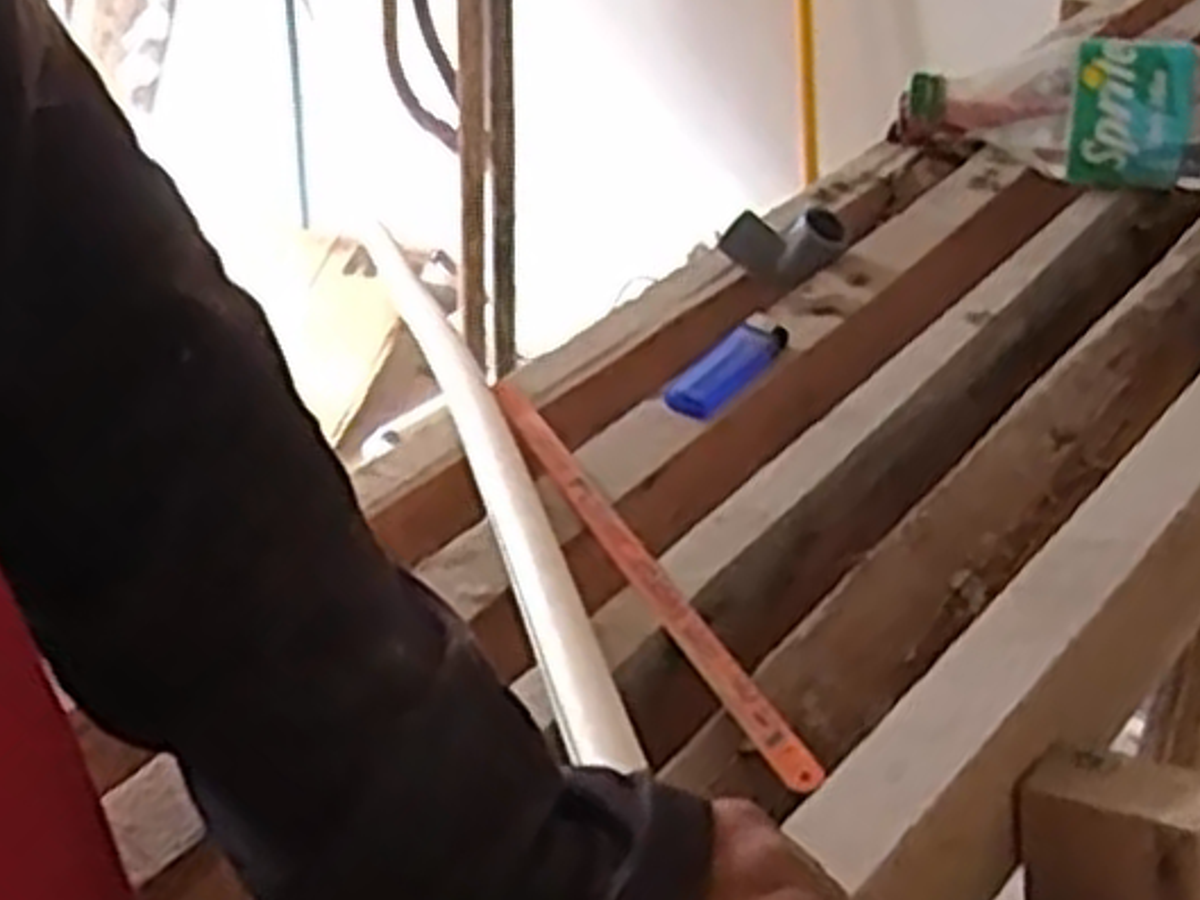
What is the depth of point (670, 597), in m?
0.564
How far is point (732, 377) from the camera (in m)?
0.681
